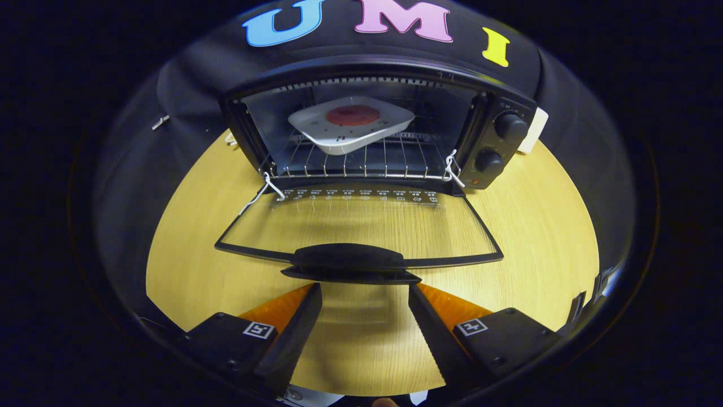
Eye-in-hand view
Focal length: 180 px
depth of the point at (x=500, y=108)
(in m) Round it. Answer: 0.12 m
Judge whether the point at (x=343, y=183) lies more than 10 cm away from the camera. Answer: yes
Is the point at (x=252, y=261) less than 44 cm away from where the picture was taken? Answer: yes
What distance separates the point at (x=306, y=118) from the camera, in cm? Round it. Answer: 22 cm
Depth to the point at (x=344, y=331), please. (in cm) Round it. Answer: 15 cm
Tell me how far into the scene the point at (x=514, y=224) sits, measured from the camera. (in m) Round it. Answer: 0.22 m
